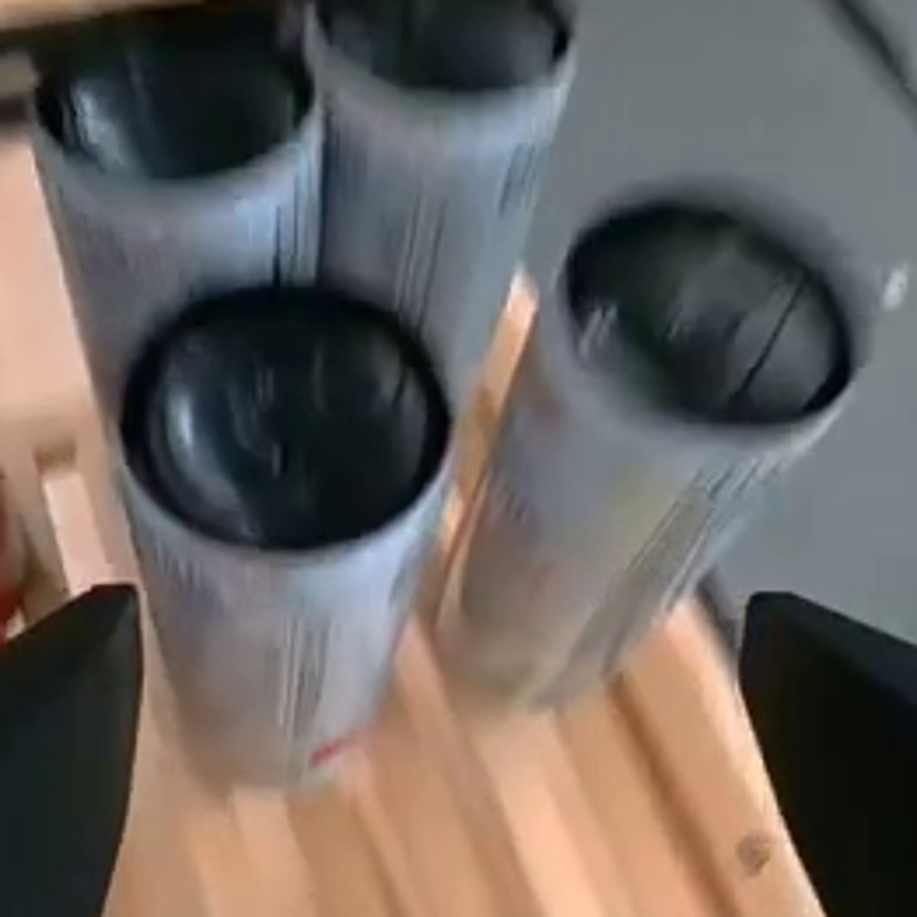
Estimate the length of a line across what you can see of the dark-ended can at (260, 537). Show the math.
Actual size: about 4.8 cm
Endpoints: (134, 537), (432, 537)
Apparent size = 432 - 134 = 298 px
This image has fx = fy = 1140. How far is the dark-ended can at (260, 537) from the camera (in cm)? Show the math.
Depth = focal length * actual size / apparent size = 1140 * 4.8 / 298 = 18.4 cm
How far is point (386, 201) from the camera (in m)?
0.237
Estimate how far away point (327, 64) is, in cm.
22.2
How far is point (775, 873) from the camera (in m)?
0.303
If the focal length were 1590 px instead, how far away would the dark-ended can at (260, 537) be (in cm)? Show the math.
Depth = focal length * actual size / apparent size = 1590 * 4.8 / 298 = 25.6 cm
